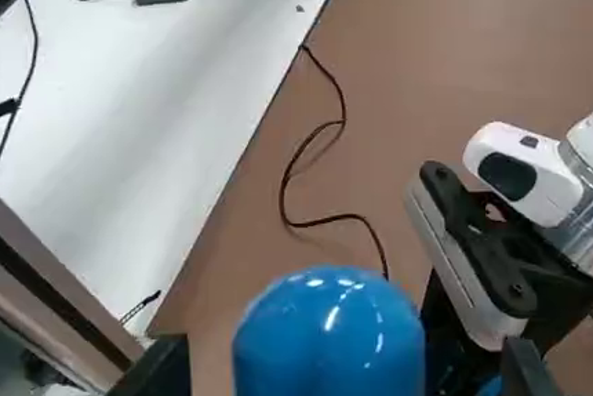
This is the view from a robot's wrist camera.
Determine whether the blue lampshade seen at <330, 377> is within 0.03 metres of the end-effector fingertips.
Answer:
No
